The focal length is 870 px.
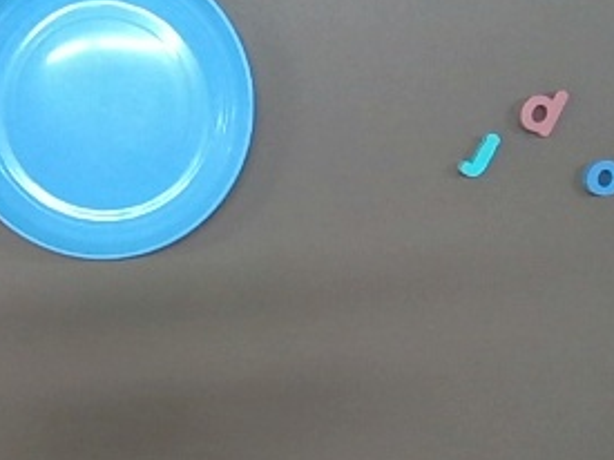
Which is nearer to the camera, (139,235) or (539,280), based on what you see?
(139,235)

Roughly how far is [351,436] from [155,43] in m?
0.309

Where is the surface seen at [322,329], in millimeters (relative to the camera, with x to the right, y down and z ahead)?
(9, 70, 616)

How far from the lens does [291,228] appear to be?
1.973ft

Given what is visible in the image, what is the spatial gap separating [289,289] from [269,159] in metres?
0.091

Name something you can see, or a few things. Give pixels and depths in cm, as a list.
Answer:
- blue plate (101, 103): 56.5 cm

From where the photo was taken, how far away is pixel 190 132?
576 mm

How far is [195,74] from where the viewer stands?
57.0cm

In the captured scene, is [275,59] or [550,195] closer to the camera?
[275,59]

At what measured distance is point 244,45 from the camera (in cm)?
57.8

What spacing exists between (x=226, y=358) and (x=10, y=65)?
0.248 metres

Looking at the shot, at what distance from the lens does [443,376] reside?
0.635m

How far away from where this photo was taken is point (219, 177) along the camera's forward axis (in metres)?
0.572

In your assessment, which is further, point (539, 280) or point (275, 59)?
point (539, 280)

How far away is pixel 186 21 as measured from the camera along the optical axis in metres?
0.561

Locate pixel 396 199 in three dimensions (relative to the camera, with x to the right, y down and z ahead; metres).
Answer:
(0.059, -0.020, 0.610)

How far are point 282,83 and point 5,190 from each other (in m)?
0.198

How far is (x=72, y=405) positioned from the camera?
1.960ft
